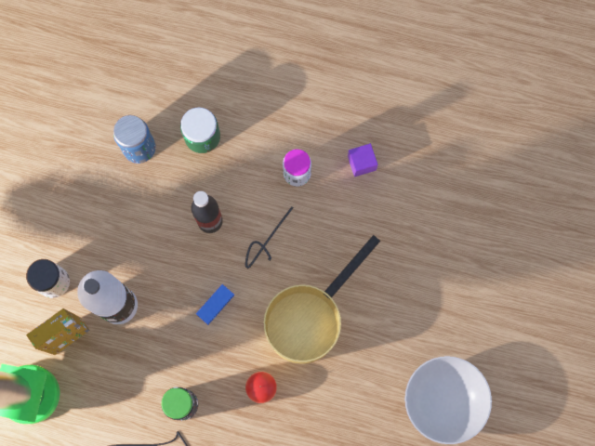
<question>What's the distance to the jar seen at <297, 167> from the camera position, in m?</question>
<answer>Around 2.24 m</answer>
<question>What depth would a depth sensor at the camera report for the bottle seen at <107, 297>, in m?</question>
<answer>Around 2.02 m</answer>
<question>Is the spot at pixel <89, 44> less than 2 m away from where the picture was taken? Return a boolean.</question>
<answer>False</answer>
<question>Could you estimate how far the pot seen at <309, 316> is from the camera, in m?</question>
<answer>Around 2.27 m</answer>
